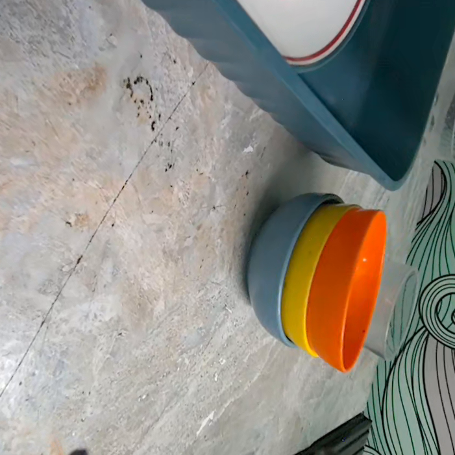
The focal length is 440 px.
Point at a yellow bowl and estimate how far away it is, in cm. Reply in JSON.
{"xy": [326, 216], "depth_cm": 30.9}
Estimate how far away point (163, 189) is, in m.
0.256
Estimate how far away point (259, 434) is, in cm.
43.5
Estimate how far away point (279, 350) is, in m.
0.427
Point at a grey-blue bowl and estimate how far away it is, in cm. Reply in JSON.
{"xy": [274, 240], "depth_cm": 31.6}
